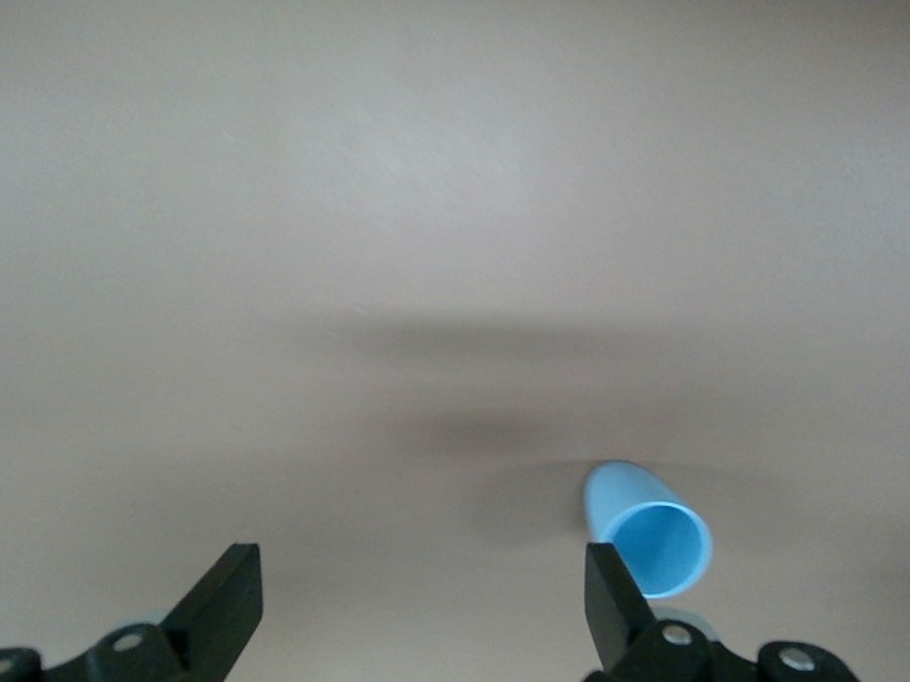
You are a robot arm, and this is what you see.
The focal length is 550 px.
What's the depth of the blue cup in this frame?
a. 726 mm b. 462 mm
b
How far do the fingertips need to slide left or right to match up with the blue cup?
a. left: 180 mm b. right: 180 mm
b
